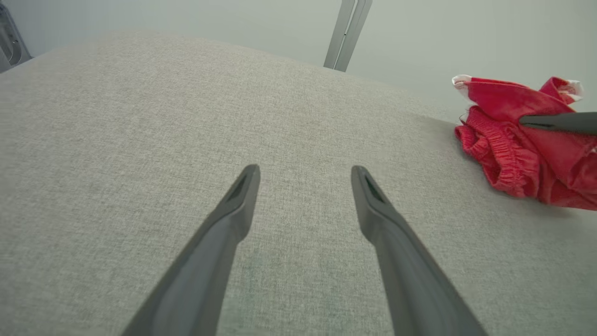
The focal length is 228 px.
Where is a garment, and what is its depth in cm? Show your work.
Position in the image: (503, 155)
Endpoints: (522, 197), (526, 85)
Span in pixels = sqrt((526 - 522)**2 + (197 - 85)**2) = 112 px
True span ~ 11.9 cm
Distance = focal length * true span / span in pixels = 228 * 11.9 / 112 = 24.2 cm
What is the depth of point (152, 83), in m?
0.24
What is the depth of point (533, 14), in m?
0.57
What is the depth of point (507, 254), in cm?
18.8
